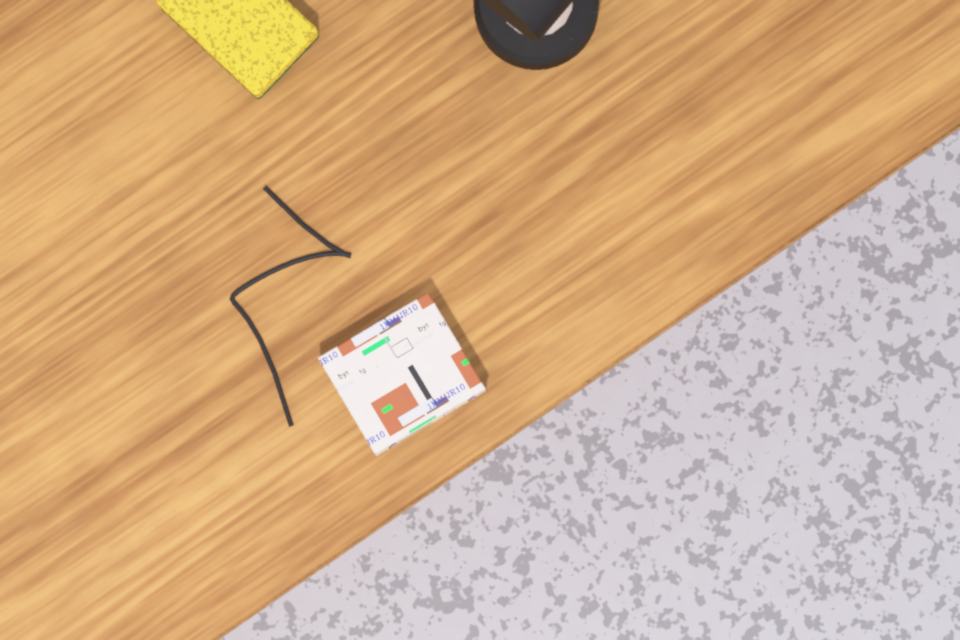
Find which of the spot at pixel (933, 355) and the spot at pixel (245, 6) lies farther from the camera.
the spot at pixel (933, 355)
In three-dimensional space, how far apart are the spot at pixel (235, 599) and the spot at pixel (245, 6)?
1.3 feet
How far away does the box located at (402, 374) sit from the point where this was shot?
8.3 feet
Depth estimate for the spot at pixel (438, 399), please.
8.3 feet
